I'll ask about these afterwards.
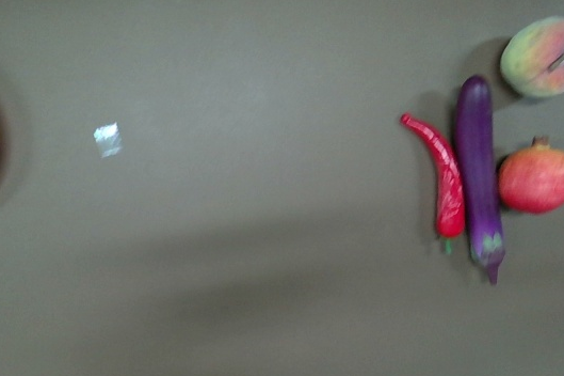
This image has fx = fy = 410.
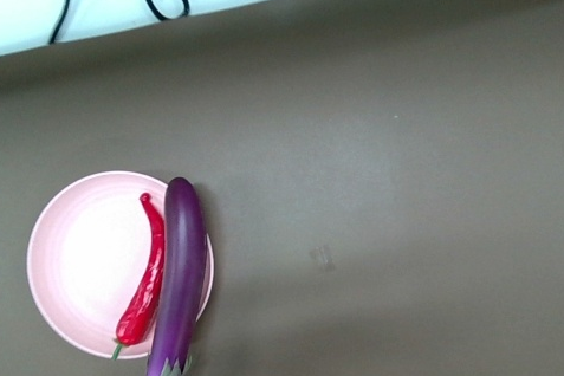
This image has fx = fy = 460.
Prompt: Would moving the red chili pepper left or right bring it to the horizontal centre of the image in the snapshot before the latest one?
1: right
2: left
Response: 2

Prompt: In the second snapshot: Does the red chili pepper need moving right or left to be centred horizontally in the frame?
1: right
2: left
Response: 1

